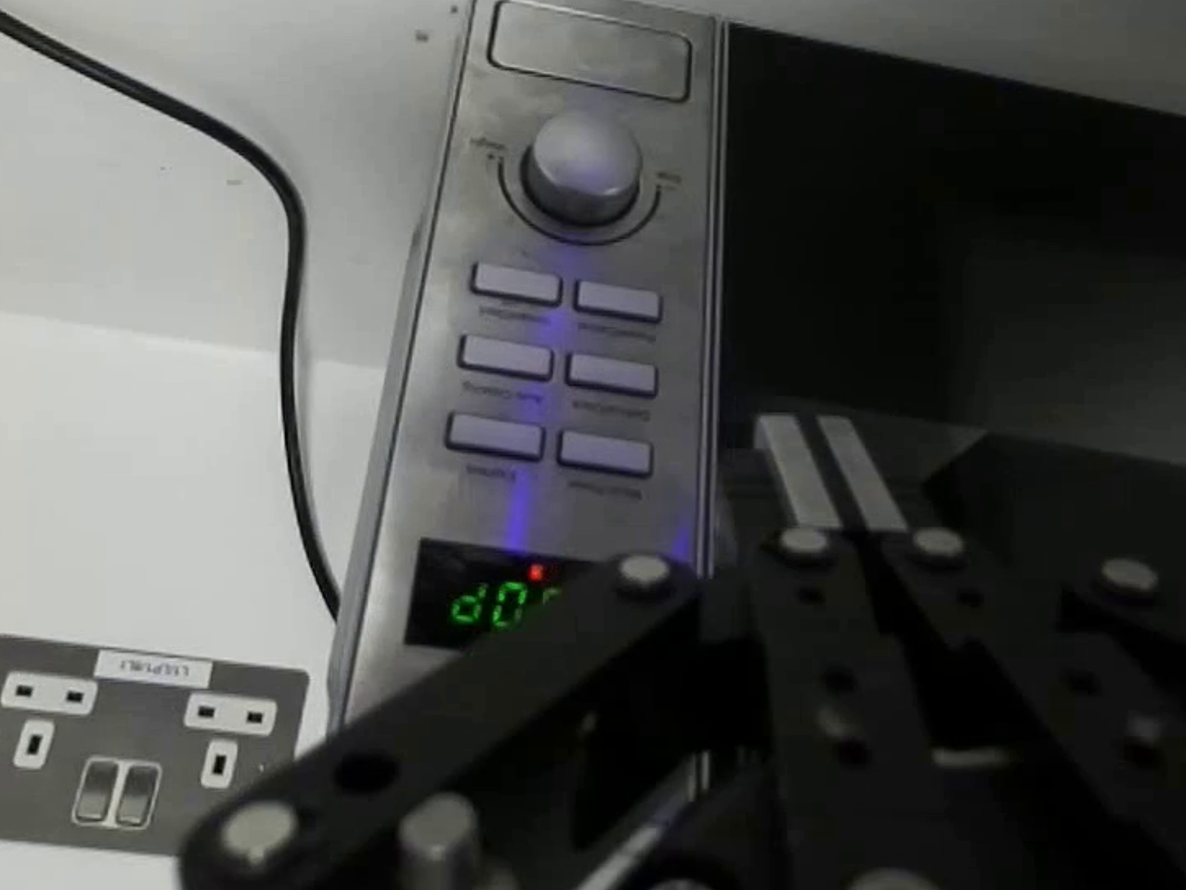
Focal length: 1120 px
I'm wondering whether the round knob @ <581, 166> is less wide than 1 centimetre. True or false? False.
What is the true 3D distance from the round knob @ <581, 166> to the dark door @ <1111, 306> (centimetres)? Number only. 16.2
